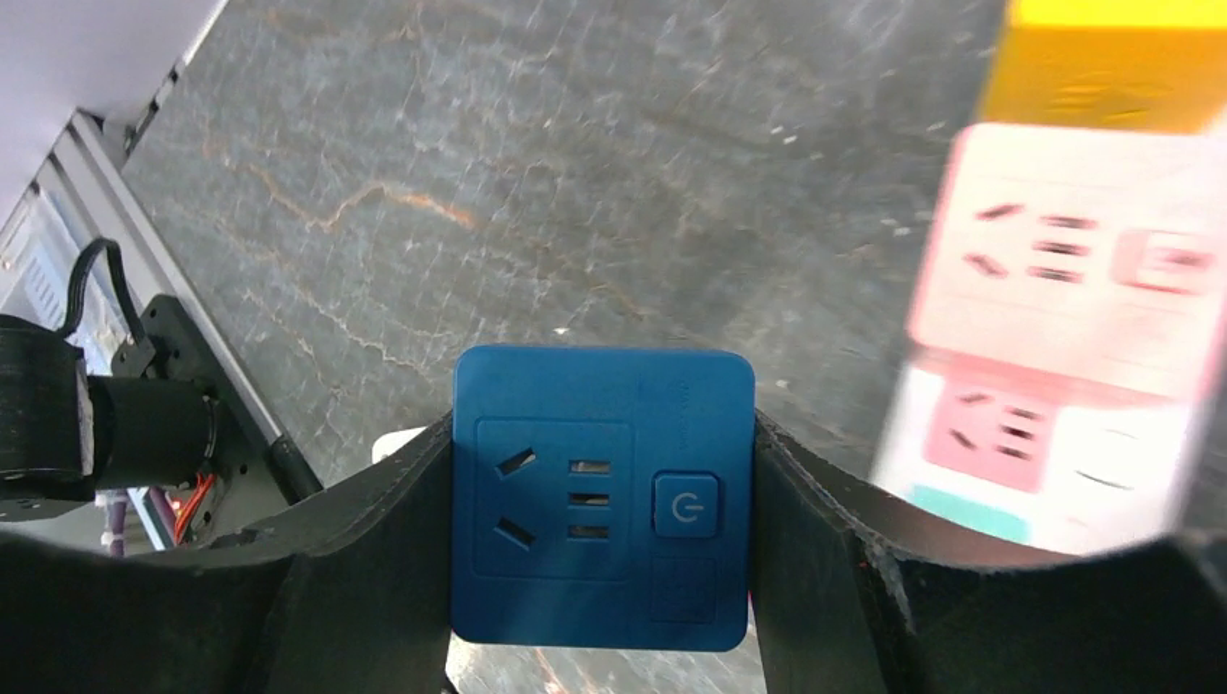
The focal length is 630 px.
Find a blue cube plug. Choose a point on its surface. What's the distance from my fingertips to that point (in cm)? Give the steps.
Where the fingertips would meet: pixel (603, 419), depth ≈ 15.0 cm
Blue cube plug: pixel (602, 451), depth ≈ 12.0 cm
Forward = object depth - fingertip depth = 12.0 - 15.0 = -3.0 cm
Right of the fingertips ≈ 0.0 cm
Down from the fingertips ≈ 0.3 cm
Distance = sqrt(forward^2 + right^2 + down^2) = sqrt((-3.0)^2 + 0.0^2 + 0.3^2) = 3.0 cm
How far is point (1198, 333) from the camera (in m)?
0.133
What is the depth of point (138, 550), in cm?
40.1
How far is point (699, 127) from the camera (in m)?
0.281
